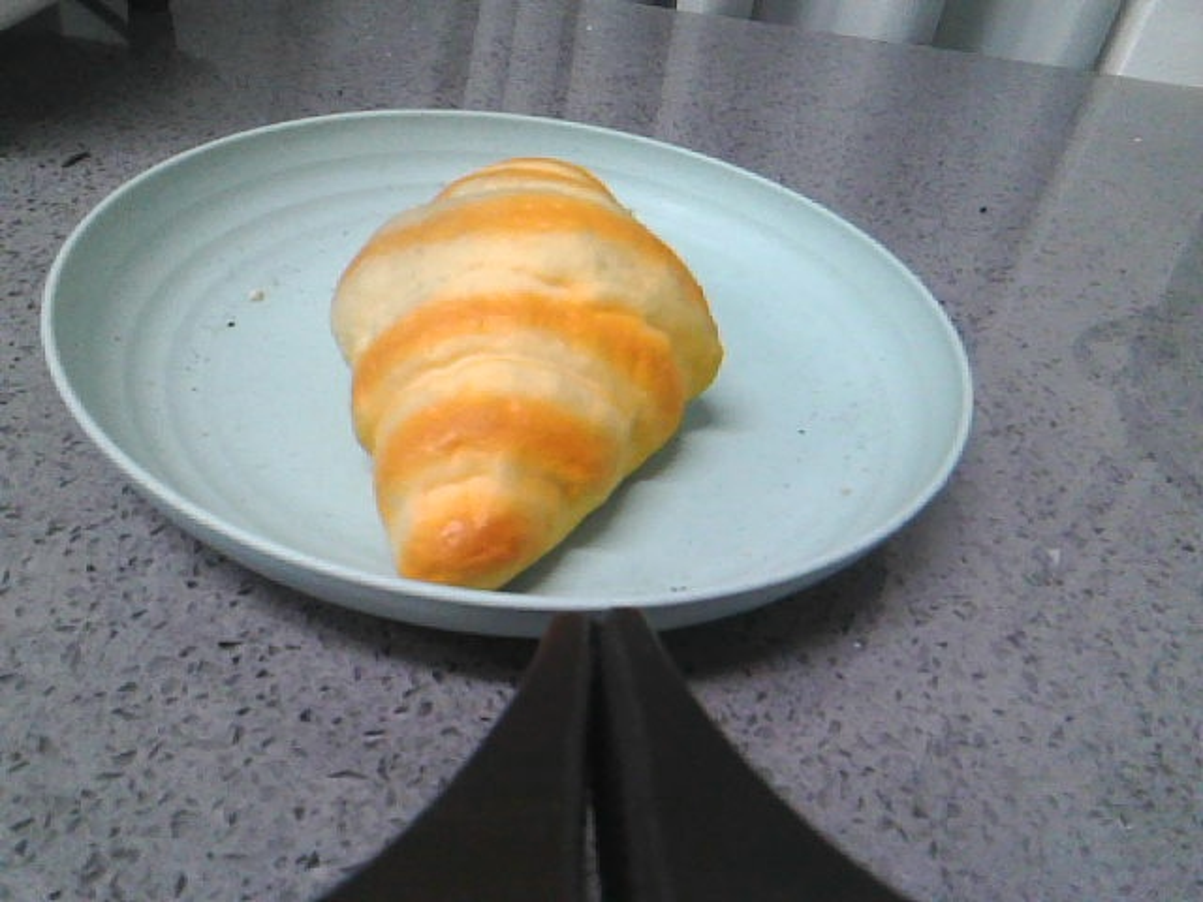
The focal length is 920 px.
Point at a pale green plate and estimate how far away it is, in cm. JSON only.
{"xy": [826, 472], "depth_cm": 21.1}
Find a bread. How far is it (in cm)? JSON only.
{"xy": [514, 357], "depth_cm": 16.9}
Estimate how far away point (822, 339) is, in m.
0.252
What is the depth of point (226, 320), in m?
0.227
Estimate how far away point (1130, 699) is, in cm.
17.8
